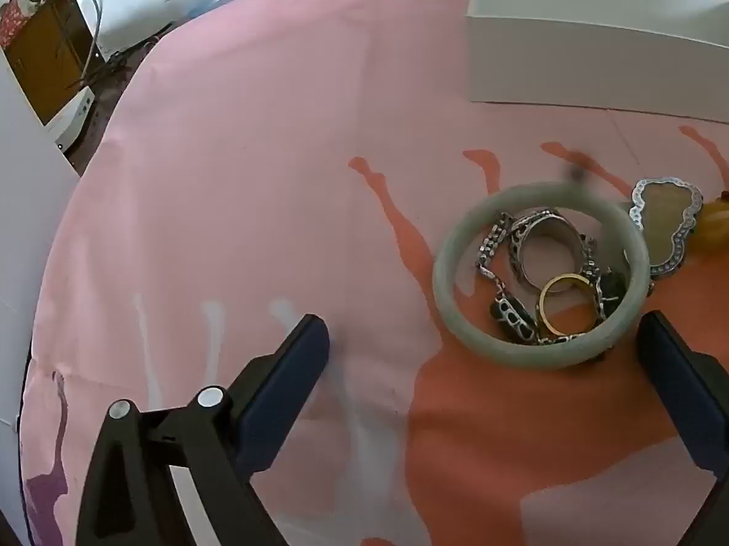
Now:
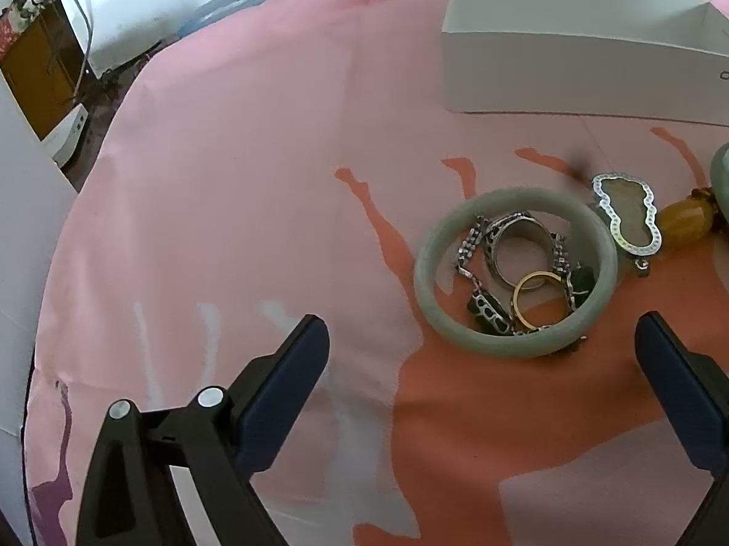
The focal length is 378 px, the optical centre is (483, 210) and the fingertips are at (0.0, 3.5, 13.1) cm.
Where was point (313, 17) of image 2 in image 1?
[329, 0]
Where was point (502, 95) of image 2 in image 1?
[529, 86]
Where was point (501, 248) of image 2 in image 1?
[527, 248]
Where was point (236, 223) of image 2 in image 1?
[242, 215]
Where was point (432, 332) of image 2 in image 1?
[451, 337]
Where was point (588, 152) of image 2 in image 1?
[617, 149]
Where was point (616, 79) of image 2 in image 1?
[650, 75]
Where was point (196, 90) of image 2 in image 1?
[206, 73]
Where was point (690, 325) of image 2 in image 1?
[717, 336]
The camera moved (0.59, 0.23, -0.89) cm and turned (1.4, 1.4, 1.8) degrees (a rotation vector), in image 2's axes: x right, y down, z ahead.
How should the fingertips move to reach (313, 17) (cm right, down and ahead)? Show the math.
Same point in image 1: (329, 0)
Lens distortion: too large to triangulate
Estimated depth: about 25.3 cm
Right of the camera: about -13.7 cm
Down from the camera: about -15.5 cm
From the fingertips = (right, down, depth) - fingertips = (-13.7, -15.5, 25.3) - (0.0, 3.5, 13.1) = (-13.7, -19.0, 12.2) cm
Between the fingers? no
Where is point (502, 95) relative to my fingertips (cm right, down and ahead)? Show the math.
Same point in image 1: (529, 86)
Lens distortion: small
Without the rotation = (529, 86) rotated by (-1.4, -1.4, -1.8) degrees = (516, 95)
Disparity in x = 516 - 502 = 14 px
Pixels from centre = 516 - 483 = 33 px
Depth = (focal length * move right - pixels from centre * move ahead) / disparity = (378 * 0.59 - 33 * (-0.89)) / 14 = (223.02 - (-29.37)) / 14 = 252.39 / 14 = 18.0 cm
Right of the camera: about 0.9 cm
Down from the camera: about -5.7 cm
From the fingertips = (right, down, depth) - fingertips = (0.9, -5.7, 18.0) - (0.0, 3.5, 13.1) = (0.9, -9.2, 4.9) cm
Between the fingers? no
